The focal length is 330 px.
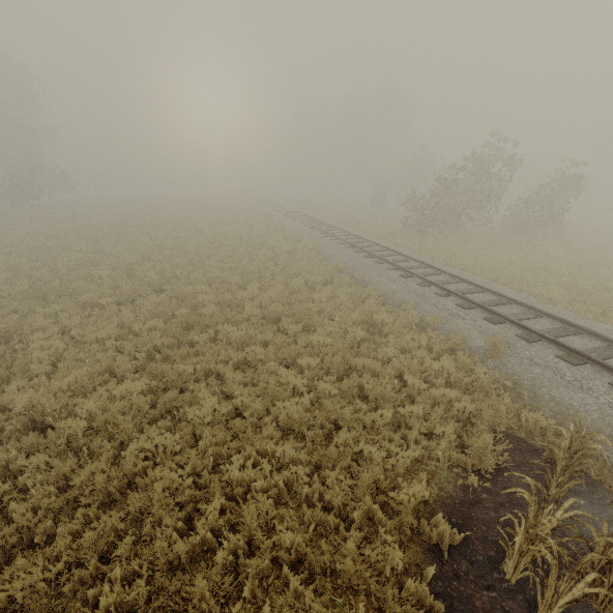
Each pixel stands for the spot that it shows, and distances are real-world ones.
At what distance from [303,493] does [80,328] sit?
9197 mm

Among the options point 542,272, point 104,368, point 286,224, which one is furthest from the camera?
point 286,224

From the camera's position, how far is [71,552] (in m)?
4.49

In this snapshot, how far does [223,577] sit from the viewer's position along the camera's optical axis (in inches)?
179

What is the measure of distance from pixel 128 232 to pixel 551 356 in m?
27.7

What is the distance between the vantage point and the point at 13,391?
7354mm

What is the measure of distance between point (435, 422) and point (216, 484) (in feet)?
14.4

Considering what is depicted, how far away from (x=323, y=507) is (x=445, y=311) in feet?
27.4

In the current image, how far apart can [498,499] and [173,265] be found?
1660cm

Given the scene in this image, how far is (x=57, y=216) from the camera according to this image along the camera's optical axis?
32.1 meters

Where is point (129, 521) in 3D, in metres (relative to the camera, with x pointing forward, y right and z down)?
(5.20, -2.78, 3.37)

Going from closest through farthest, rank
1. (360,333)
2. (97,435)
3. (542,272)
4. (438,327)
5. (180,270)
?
(97,435)
(360,333)
(438,327)
(180,270)
(542,272)

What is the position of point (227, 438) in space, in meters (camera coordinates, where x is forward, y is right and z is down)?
(6.39, -1.53, 2.54)

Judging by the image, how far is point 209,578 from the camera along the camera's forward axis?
4414mm

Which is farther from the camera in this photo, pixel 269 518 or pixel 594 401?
pixel 594 401

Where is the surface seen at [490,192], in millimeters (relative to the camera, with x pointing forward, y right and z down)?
(23278, 12803, -8004)

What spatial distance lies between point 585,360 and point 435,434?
4.67 meters

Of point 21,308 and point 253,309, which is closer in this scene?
point 253,309

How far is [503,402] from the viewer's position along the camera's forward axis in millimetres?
7635

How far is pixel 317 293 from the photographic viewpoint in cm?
1308

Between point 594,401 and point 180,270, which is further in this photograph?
point 180,270

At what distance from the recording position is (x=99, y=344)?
32.7 feet

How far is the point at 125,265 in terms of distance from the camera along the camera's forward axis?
16809 mm
